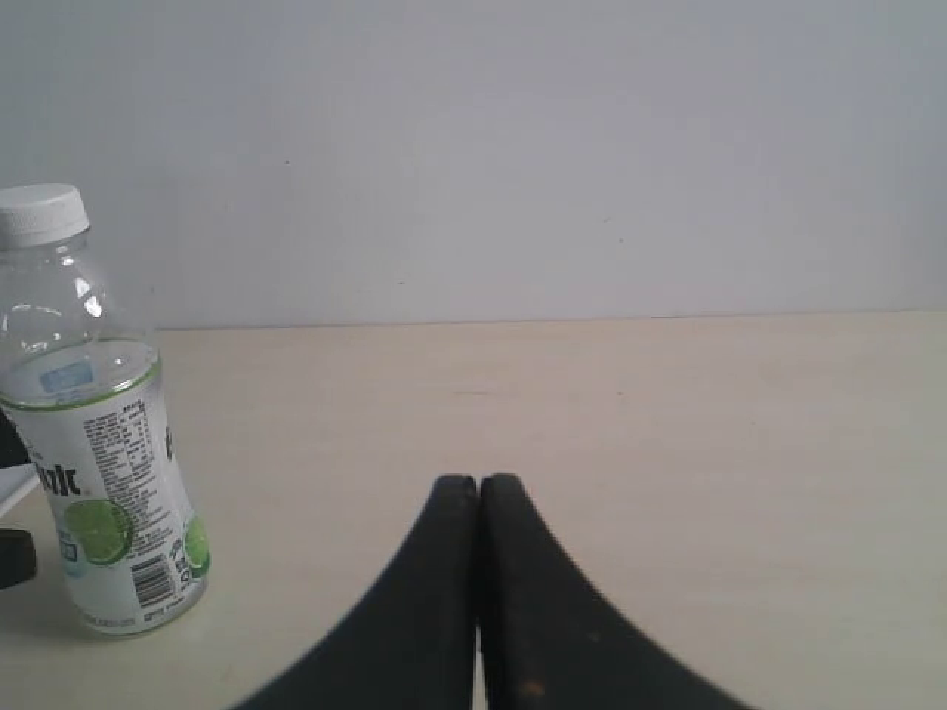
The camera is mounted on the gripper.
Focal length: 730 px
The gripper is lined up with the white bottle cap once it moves 16.8 cm left and 1.5 cm up.
